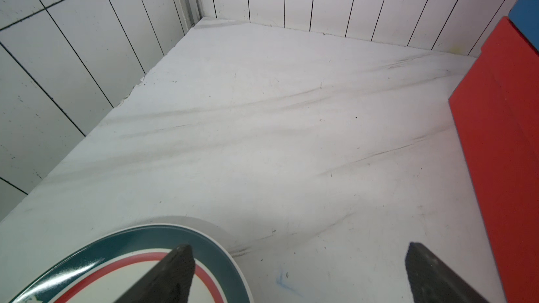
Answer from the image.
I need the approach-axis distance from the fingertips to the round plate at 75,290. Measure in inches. 1.1 in
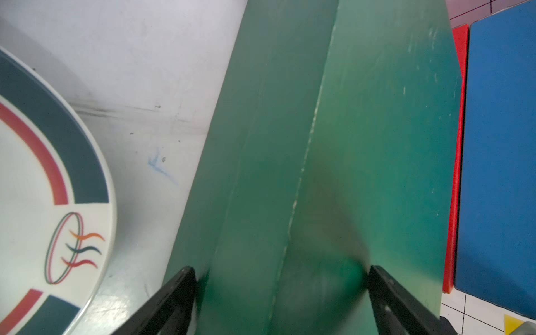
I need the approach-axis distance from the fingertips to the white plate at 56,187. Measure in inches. 0.7 in
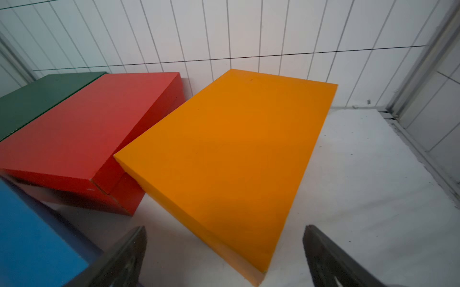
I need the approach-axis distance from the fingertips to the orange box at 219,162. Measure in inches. 4.7 in
